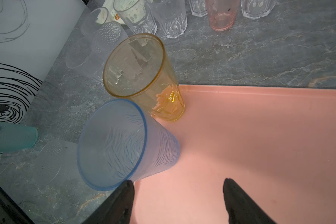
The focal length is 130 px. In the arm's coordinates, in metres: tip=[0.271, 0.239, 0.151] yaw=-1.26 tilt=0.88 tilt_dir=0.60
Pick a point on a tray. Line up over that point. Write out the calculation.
Tray: pixel (275, 138)
Spot straight below the gripper: (203, 173)
Gap right in the image: about 0.119 m
Gap up in the image: about 0.049 m
Image right, in the arm's axes = (cos(yaw), sin(yaw)) = (cos(-1.26), sin(-1.26)) = (0.306, -0.952)
Image up, in the arm's axes = (-sin(yaw), cos(yaw)) = (0.952, 0.306)
Move = gap right * image right + gap up * image up = 0.119 * (0.306, -0.952) + 0.049 * (0.952, 0.306) = (0.083, -0.098) m
Goal = tip + move = (0.271, 0.239) + (0.083, -0.098) = (0.354, 0.141) m
Distance to move = sqrt(0.083^2 + (-0.098)^2) = 0.128 m
Already lined up (within 0.02 m)? 0.128 >= 0.02, so no
